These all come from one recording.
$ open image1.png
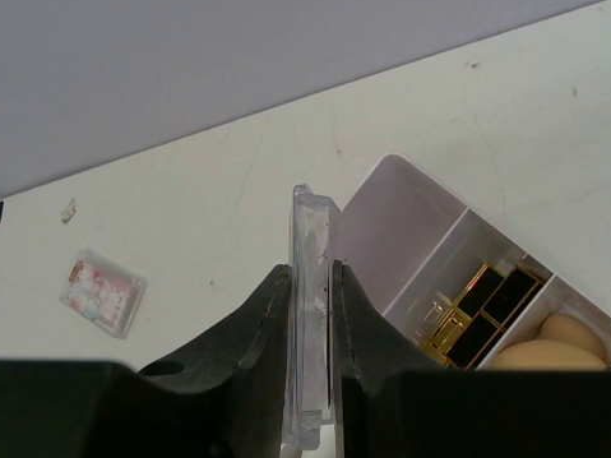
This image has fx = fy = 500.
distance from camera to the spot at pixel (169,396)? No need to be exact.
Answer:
4 centimeters
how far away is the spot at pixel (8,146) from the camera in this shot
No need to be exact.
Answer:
58 centimeters
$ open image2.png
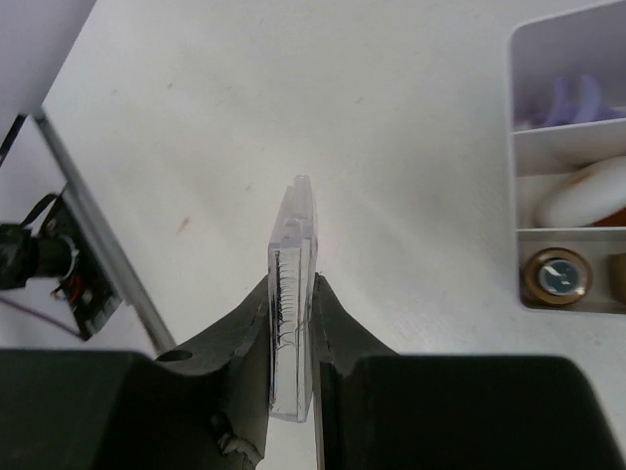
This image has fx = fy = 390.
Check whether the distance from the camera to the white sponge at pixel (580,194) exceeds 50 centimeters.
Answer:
no
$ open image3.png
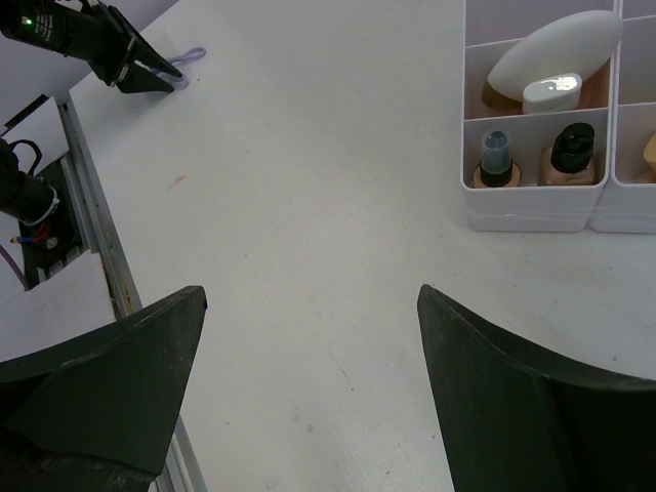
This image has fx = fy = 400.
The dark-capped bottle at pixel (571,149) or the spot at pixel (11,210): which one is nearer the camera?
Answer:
the dark-capped bottle at pixel (571,149)
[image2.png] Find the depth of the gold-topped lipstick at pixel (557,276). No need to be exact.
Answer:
21 centimeters
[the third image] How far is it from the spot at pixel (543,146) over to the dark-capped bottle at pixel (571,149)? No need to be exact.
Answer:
4 centimeters
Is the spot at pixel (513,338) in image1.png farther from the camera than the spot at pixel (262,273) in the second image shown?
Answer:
no
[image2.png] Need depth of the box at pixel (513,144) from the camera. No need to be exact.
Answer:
21 centimeters
